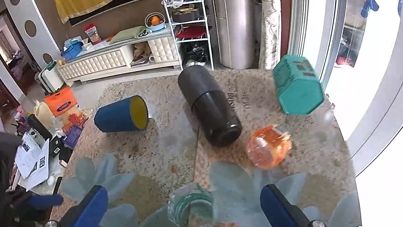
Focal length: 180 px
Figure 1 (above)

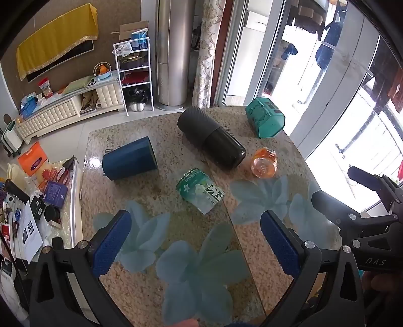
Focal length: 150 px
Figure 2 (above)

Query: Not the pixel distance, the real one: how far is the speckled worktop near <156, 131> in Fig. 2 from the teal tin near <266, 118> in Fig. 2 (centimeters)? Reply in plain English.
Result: About 31.2 centimetres.
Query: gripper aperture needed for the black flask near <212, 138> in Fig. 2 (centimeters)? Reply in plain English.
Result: I'd put it at 7.1 centimetres.
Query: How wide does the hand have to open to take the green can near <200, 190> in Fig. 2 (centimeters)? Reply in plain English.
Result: About 7.9 centimetres, judging by the image.
